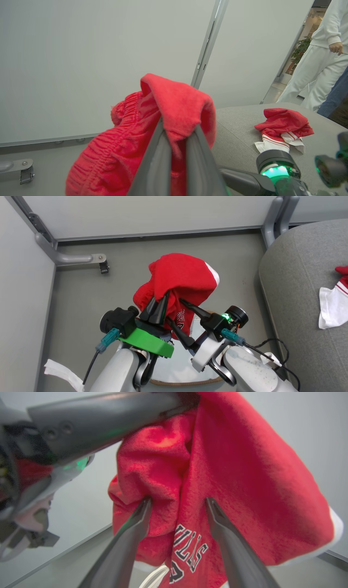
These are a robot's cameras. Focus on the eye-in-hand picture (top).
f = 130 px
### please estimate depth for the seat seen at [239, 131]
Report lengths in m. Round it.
0.50 m.

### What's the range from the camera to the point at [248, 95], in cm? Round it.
119 cm.

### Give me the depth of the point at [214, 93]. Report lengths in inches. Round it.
37 in.

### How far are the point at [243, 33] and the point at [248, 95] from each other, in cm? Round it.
60 cm.

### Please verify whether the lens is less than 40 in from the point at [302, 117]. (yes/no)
Yes.

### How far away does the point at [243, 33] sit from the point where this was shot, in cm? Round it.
81 cm.

